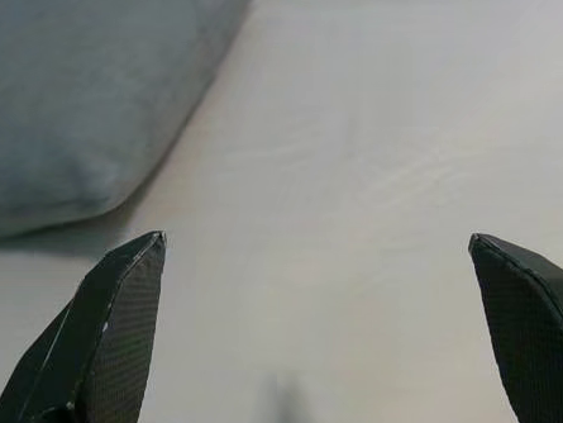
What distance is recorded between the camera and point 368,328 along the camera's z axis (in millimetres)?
256

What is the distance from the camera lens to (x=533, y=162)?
12.61 inches

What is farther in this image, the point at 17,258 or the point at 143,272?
the point at 17,258

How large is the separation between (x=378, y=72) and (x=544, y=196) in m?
0.191

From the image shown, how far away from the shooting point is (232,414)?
242 mm

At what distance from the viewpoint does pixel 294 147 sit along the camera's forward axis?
0.376 meters

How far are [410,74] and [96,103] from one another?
262 mm

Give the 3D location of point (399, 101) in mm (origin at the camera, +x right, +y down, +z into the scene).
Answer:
(93, -87, 398)

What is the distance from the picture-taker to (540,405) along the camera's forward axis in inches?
3.27

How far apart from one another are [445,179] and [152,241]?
0.259 m

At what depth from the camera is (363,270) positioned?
0.282 meters

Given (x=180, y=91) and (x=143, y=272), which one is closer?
(x=143, y=272)

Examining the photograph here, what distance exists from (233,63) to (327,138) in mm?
163

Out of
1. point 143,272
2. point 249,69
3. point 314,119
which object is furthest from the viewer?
point 249,69

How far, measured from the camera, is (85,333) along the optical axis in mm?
76

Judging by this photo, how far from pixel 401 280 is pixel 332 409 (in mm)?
77

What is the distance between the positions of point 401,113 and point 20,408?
358 millimetres

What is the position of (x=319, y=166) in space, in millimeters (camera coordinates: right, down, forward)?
(27, -32, 355)

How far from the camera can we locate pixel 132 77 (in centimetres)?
31.8

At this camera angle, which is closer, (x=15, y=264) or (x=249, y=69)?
(x=15, y=264)

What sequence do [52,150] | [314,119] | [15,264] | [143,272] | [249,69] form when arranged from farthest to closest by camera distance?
[249,69] → [314,119] → [15,264] → [52,150] → [143,272]

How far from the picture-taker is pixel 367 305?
0.265 metres

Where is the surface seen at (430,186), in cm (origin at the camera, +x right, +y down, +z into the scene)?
(9.5, -1.6, 32.1)
